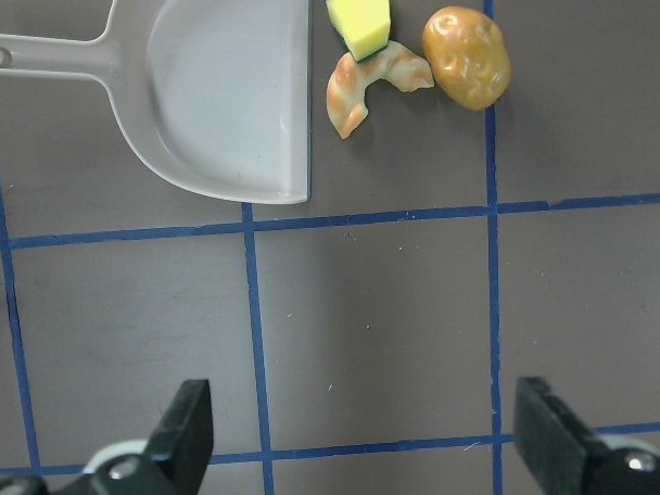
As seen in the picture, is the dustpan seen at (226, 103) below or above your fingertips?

above

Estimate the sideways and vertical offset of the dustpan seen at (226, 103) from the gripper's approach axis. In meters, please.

0.114 m left; 0.116 m up

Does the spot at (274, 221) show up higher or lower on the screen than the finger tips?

higher

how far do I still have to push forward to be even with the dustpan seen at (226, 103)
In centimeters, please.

approximately 34.8 cm

